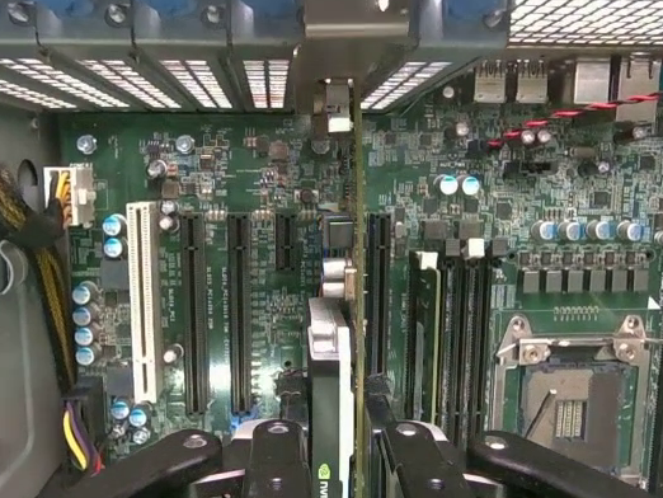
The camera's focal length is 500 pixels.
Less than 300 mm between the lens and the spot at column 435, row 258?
yes
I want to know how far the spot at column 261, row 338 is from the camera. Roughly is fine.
Its depth is about 9 in.
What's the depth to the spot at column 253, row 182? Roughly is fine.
Approximately 9 in.
